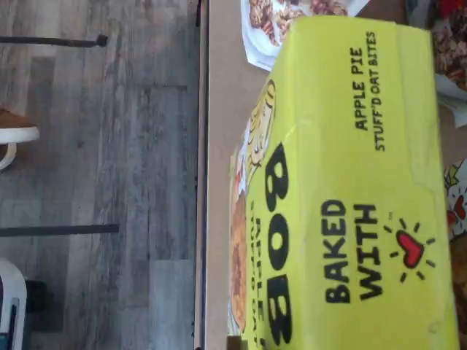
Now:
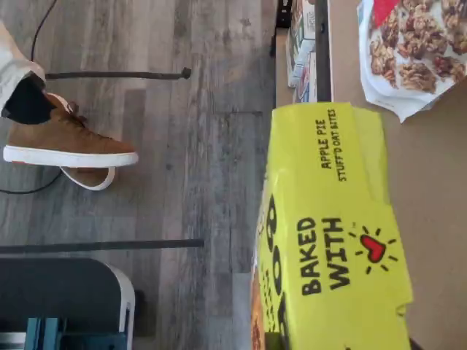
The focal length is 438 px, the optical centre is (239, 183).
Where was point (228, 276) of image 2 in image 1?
[145, 264]
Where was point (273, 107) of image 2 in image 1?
[199, 81]
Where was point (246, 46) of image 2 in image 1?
[169, 13]
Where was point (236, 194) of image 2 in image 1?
[155, 175]
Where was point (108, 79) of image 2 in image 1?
[12, 44]
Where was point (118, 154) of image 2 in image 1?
[18, 129]
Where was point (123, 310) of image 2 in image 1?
[7, 307]
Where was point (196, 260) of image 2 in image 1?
[110, 247]
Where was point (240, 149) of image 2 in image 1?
[161, 126]
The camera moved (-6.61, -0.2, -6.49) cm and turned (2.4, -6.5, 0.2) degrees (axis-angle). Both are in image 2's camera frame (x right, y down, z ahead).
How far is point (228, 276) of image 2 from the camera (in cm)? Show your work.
Match in image 1: (145, 264)
Lens distortion: small
Corrected for the turn = (145, 264) rotated by (-2.4, 6.5, -0.2) degrees = (196, 282)
Disparity in x = 196 - 228 = -32 px
Pixels from centre = 196 - 239 = -43 px
Depth = (focal length · move right - pixels from centre · move ahead) / disparity = (438 · (-6.61) - (-43) · (-6.49)) / (-32) = (-2895.18 - 279.07) / (-32) = -3174.25 / (-32) = 99.2 cm
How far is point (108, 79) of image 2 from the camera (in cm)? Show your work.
Match in image 1: (12, 44)
Lens distortion: small
Corrected for the turn = (12, 44) rotated by (-2.4, 6.5, -0.2) degrees = (74, 71)
Disparity in x = 74 - 108 = -34 px
Pixels from centre = 74 - 239 = -165 px
Depth = (focal length · move right - pixels from centre · move ahead) / disparity = (438 · (-6.61) - (-165) · (-6.49)) / (-34) = (-2895.18 - 1070.85) / (-34) = -3966.03 / (-34) = 116.6 cm
